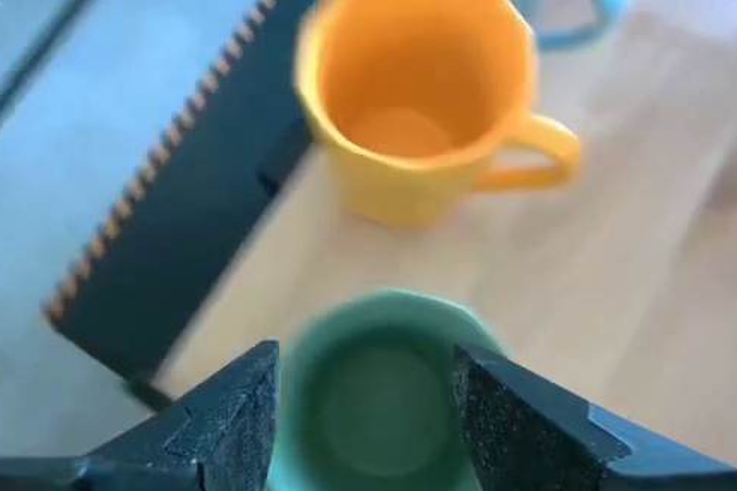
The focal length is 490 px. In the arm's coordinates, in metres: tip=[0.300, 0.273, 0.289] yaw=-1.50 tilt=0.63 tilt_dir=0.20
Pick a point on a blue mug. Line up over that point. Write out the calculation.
Blue mug: at (566, 38)
Spot straight below the gripper: (366, 389)
Offset right in the image ≈ 0.122 m
Offset up in the image ≈ 0.198 m
Image right, in the arm's axes = (cos(yaw), sin(yaw)) = (cos(-1.50), sin(-1.50)) = (0.071, -0.997)
Image up, in the arm's axes = (-sin(yaw), cos(yaw)) = (0.997, 0.071)
Move = offset right * image right + offset up * image up = 0.122 * (0.071, -0.997) + 0.198 * (0.997, 0.071) = (0.206, -0.108) m
Goal = tip + move = (0.300, 0.273) + (0.206, -0.108) = (0.506, 0.165) m
Length of the move = sqrt(0.206^2 + (-0.108)^2) = 0.233 m
Lined up to begin with (within 0.02 m)? 0.233 >= 0.02, so no
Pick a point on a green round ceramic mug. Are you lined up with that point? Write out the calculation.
Green round ceramic mug: at (339, 443)
Spot straight below the gripper: (366, 389)
Offset right in the image ≈ -0.010 m
Offset up in the image ≈ -0.022 m
Image right, in the arm's axes = (cos(yaw), sin(yaw)) = (cos(-1.50), sin(-1.50)) = (0.071, -0.997)
Image up, in the arm's axes = (-sin(yaw), cos(yaw)) = (0.997, 0.071)
Move = offset right * image right + offset up * image up = -0.010 * (0.071, -0.997) + (-0.022) * (0.997, 0.071) = (-0.023, 0.008) m
Goal = tip + move = (0.300, 0.273) + (-0.023, 0.008) = (0.277, 0.281) m
Length of the move = sqrt((-0.023)^2 + 0.008^2) = 0.024 m
Lined up (within 0.02 m)? 0.024 >= 0.02, so no
